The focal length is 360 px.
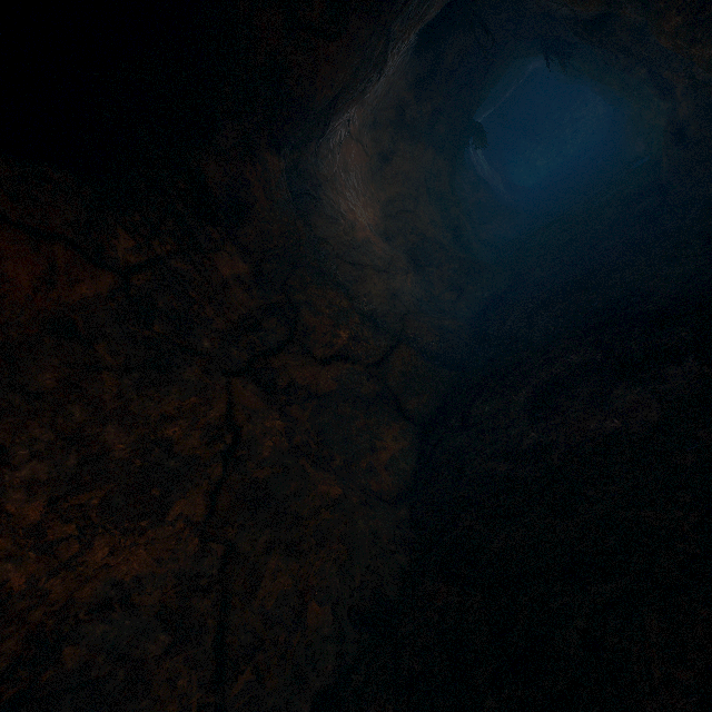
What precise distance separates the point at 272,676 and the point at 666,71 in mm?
9623

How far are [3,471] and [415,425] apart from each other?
4309 mm

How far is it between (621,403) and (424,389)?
8.29 feet

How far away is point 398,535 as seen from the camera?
3.56 meters

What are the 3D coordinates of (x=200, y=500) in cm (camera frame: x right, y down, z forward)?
(-151, 140, 345)

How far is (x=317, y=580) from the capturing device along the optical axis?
3.21 meters

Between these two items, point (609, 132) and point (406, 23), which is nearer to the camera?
point (406, 23)

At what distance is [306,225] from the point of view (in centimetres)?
632

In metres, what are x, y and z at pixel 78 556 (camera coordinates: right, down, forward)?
(-2.21, 1.60, 2.84)

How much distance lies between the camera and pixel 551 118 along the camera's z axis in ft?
70.0

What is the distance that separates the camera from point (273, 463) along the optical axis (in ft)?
12.3

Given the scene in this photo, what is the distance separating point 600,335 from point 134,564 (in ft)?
17.3

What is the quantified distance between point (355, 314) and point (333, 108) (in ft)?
10.0

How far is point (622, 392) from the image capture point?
3.38 m

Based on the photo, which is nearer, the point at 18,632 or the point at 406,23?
the point at 18,632

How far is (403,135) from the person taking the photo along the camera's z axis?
8.32m

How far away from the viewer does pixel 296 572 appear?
325 cm

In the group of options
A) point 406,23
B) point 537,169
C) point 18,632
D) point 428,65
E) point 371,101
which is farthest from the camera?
point 537,169

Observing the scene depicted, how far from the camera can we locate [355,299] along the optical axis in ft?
22.1

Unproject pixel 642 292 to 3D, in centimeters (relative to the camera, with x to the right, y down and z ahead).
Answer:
(378, -84, 470)

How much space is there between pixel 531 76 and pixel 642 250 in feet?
58.2

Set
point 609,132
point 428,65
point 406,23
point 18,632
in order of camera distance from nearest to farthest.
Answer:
point 18,632 → point 406,23 → point 428,65 → point 609,132

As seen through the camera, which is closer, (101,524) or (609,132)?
(101,524)
